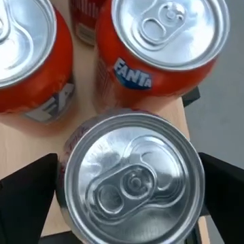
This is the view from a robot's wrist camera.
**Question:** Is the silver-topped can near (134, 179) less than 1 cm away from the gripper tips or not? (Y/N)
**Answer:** N.

